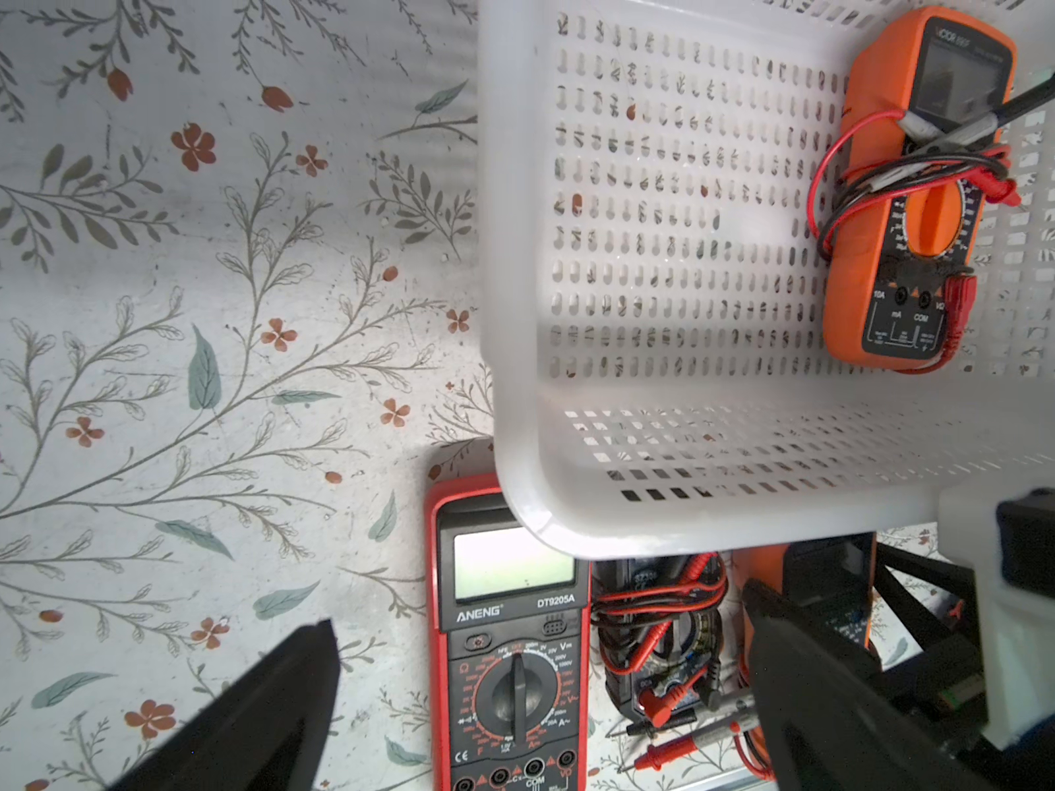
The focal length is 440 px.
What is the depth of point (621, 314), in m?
0.256
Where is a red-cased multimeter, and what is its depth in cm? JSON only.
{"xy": [509, 591], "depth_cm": 22.5}
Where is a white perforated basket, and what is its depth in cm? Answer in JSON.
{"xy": [645, 119], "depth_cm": 24.4}
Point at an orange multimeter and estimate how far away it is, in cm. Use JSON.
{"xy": [940, 61], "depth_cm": 23.5}
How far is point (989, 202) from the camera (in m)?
0.256
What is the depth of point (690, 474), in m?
0.190
